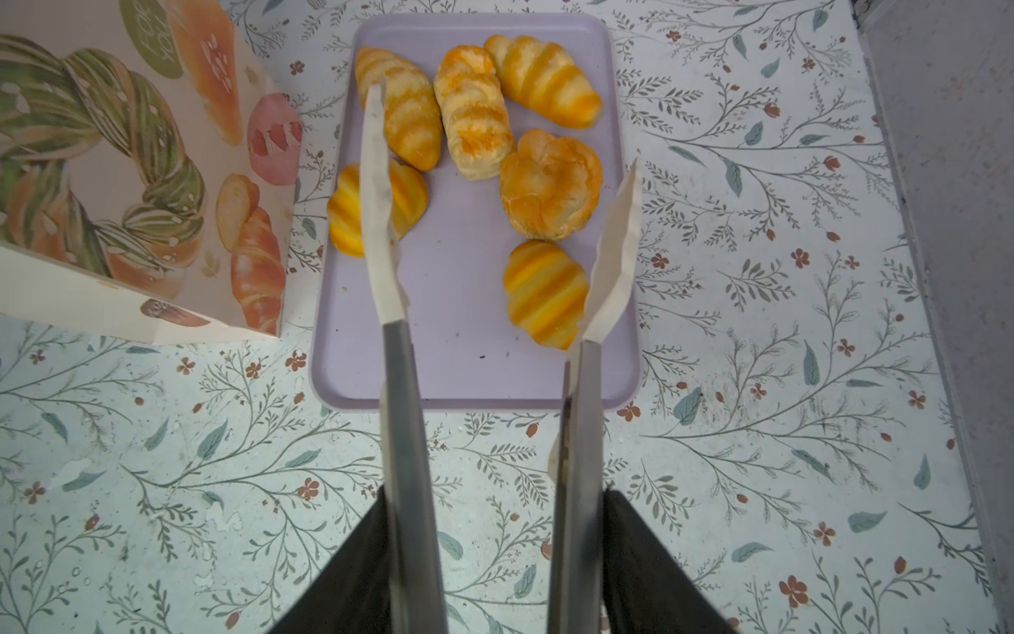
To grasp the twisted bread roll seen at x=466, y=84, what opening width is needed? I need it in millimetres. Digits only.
56
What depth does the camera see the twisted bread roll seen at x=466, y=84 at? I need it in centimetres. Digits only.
30.8
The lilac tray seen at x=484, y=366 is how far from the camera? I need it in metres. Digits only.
0.296
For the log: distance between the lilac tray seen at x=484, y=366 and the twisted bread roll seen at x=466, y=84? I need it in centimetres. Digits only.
22.7
